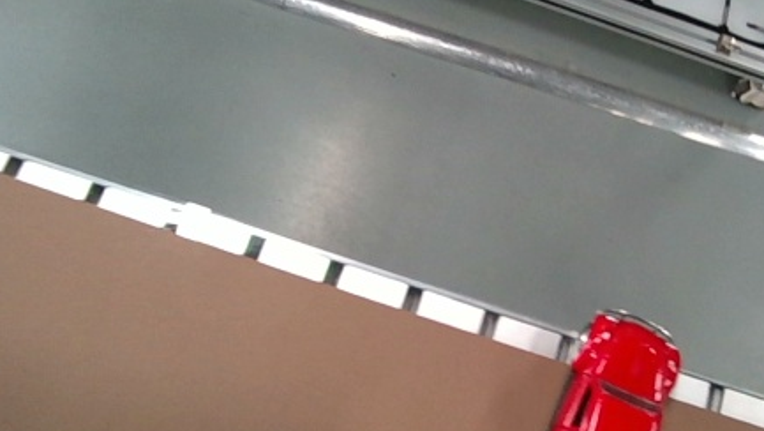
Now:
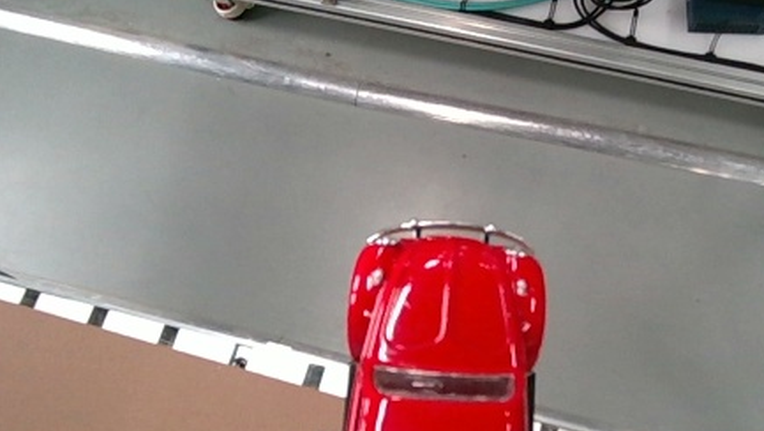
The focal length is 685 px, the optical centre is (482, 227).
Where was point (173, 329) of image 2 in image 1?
[100, 187]
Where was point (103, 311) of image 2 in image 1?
[18, 162]
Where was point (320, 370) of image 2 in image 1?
[260, 241]
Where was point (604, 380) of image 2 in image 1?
[513, 309]
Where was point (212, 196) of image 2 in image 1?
[118, 88]
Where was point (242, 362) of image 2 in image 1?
[173, 227]
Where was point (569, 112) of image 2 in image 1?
[503, 42]
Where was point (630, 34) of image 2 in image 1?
out of view
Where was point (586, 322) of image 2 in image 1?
[501, 252]
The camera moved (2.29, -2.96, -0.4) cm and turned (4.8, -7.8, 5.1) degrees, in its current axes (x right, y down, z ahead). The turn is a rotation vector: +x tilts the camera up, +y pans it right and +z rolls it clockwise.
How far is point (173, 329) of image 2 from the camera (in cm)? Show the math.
Match in image 1: (100, 187)
Lens distortion: small
With the camera's turn undone = (100, 187) rotated by (-4.8, 7.8, -5.1) degrees = (215, 273)
Parallax in y = 273 − 329 = -56 px
Pixels from centre = 273 − 227 = 46 px
Depth = (focal length × move down − pixels from centre × move ahead) / parallax = (685 × (-2.96) − 46 × (-0.4)) / (-56) = (-2027.6 − (-18.4)) / (-56) = -2009.2 / (-56) = 35.9 cm
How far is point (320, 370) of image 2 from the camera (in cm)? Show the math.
Match in image 1: (260, 241)
Lens distortion: small
With the camera's turn undone = (260, 241) rotated by (-4.8, 7.8, -5.1) degrees = (363, 312)
Parallax in y = 312 − 370 = -58 px
Pixels from centre = 312 − 227 = 85 px
Depth = (focal length × move down − pixels from centre × move ahead) / parallax = (685 × (-2.96) − 85 × (-0.4)) / (-58) = (-2027.6 − (-34)) / (-58) = -1993.6 / (-58) = 34.4 cm
